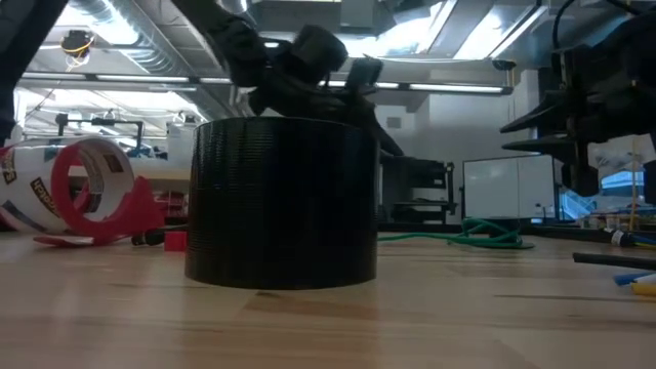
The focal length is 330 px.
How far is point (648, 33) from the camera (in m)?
0.38
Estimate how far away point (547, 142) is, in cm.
41.7
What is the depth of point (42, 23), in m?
0.41
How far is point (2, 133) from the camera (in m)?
0.40
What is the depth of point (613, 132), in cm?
39.1
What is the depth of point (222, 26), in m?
0.43
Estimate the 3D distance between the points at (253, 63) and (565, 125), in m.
0.43
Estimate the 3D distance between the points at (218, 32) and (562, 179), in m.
0.50
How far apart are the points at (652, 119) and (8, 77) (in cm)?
74.9
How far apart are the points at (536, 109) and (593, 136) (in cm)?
7.0
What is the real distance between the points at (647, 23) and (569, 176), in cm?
19.3
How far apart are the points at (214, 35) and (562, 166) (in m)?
0.49
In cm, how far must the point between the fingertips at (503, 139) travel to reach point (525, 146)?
2.6
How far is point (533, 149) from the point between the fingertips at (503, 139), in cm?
3.6
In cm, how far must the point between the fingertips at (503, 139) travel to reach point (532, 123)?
3.8
